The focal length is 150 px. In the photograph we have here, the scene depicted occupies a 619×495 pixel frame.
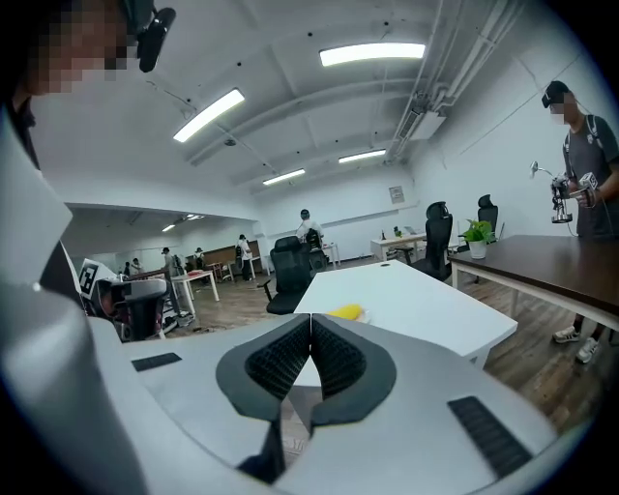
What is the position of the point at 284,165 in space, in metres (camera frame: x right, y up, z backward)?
(-0.813, 2.359, -4.117)

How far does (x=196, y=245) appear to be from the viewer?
5495 mm

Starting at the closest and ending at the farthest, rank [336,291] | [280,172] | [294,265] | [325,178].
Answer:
1. [336,291]
2. [294,265]
3. [280,172]
4. [325,178]

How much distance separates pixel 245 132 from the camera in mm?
2522

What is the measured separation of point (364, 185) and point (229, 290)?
5596 millimetres

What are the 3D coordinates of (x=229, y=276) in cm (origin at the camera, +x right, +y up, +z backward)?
(-334.2, -138.9, -544.1)

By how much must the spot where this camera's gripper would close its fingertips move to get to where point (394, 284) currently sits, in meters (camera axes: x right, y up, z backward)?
(0.388, -0.140, -0.502)

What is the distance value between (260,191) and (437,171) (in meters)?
5.834

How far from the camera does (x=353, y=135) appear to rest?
3398 millimetres

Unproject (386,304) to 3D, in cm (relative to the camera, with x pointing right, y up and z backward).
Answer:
(27.0, -22.0, -47.1)

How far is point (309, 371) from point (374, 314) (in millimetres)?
275

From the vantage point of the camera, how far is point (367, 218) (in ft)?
16.127

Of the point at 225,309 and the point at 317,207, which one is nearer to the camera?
the point at 225,309

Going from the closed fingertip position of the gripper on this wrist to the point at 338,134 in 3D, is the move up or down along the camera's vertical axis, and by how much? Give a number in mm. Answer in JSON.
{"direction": "up", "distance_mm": 2932}

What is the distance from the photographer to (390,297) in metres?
0.509

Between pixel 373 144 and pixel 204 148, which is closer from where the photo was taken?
pixel 204 148

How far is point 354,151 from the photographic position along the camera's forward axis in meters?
3.767

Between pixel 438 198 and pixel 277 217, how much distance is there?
17.737 ft

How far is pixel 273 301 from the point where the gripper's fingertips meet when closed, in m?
1.613

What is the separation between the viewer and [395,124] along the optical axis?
2.879m

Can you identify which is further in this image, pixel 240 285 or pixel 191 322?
pixel 240 285

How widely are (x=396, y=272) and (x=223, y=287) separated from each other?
5068 mm

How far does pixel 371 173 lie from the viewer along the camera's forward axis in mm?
4744

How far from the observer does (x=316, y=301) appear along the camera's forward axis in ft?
2.085

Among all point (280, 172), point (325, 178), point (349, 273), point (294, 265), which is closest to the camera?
point (349, 273)

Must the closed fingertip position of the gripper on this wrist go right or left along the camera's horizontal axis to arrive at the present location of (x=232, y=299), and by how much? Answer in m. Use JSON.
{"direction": "left", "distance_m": 1.882}

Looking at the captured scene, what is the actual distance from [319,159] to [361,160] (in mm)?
1513
